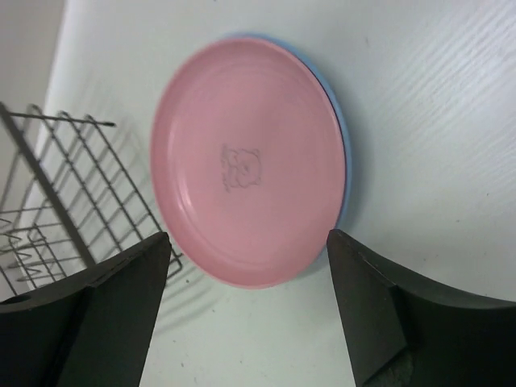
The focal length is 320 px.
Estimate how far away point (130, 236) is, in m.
0.448
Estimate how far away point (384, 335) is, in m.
0.083
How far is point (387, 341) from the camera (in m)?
0.081
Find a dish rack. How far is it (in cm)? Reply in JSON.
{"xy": [74, 205], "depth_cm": 55.1}
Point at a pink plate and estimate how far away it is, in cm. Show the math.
Position in the image: (247, 165)
Endpoints: (247, 38), (247, 287)
Size in the image = 287 - 38 = 249 px
Physical size ~ 19.2 cm
Distance = focal length * physical size / size in the image = 320 * 19.2 / 249 = 24.7 cm
